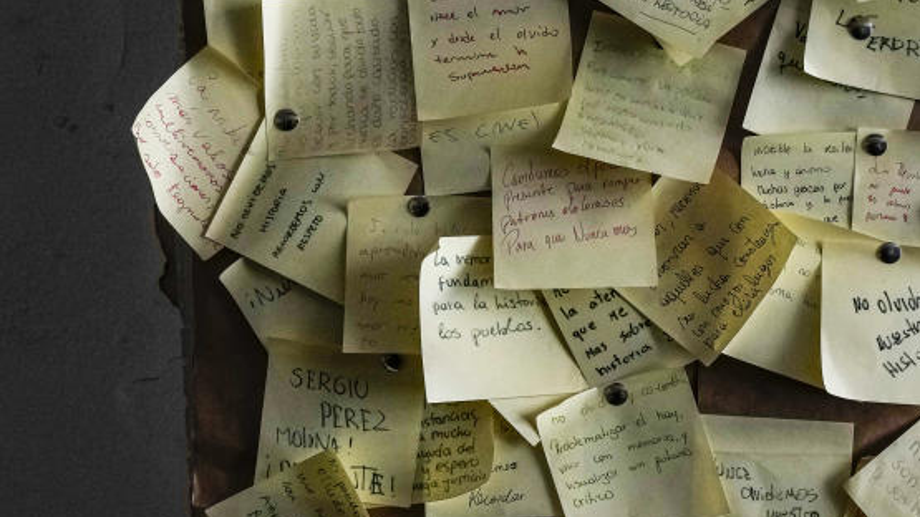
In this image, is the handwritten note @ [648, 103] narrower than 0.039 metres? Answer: no
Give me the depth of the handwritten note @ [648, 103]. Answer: About 102.1 centimetres from the camera.
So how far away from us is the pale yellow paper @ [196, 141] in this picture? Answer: The pale yellow paper @ [196, 141] sits about 103.0 centimetres away.
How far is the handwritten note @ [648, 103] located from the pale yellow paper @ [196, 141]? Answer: Approximately 21.3 centimetres.
